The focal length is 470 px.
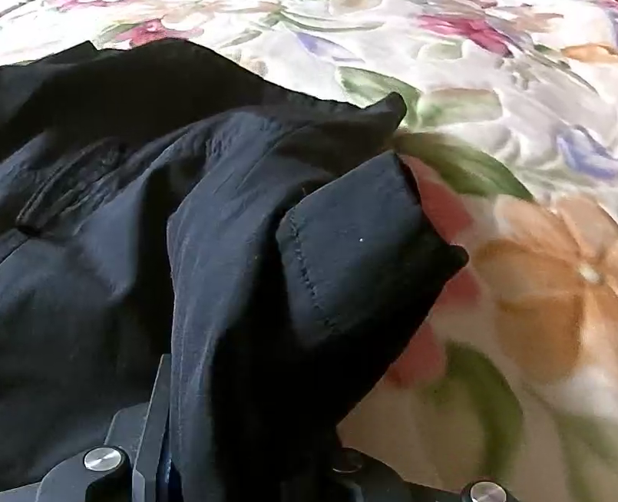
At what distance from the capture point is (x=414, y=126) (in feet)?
1.233

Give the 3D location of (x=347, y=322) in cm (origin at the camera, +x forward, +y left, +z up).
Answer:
(7.7, -0.6, -1.1)

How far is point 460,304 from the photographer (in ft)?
0.807

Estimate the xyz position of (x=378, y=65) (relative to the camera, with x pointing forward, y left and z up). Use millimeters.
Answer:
(457, -76, 186)

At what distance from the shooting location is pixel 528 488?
0.579 feet

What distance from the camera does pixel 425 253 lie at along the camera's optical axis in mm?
78

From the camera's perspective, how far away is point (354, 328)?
0.253ft

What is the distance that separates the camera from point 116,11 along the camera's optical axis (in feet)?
1.824

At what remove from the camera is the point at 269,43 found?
0.479 metres

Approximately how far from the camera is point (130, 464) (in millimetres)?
69

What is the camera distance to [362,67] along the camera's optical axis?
1.475 feet

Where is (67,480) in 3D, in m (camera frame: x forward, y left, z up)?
(0.061, 0.036, -0.036)
